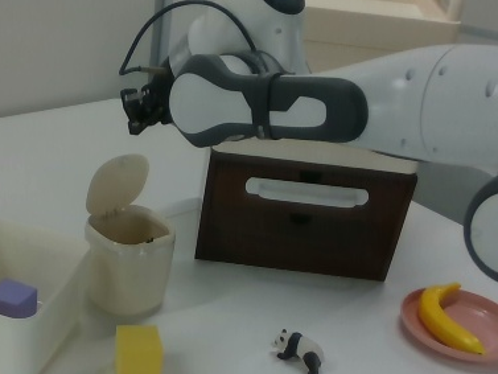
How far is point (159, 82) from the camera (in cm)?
107.6
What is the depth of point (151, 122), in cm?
117.5
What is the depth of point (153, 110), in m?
1.127
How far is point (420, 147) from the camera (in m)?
0.753
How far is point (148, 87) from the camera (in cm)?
110.2
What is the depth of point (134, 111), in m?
1.129
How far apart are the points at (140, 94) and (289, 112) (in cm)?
34.9
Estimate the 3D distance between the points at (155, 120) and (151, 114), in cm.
3.7
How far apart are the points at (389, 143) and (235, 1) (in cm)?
27.1
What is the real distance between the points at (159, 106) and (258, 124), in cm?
30.4
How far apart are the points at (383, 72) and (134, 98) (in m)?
0.427
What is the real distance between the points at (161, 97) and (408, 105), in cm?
41.6
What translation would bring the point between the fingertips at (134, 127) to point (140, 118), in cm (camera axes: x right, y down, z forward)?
1.0, -0.4, -4.7
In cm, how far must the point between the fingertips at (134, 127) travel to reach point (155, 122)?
4.9
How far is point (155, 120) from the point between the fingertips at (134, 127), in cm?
5.2
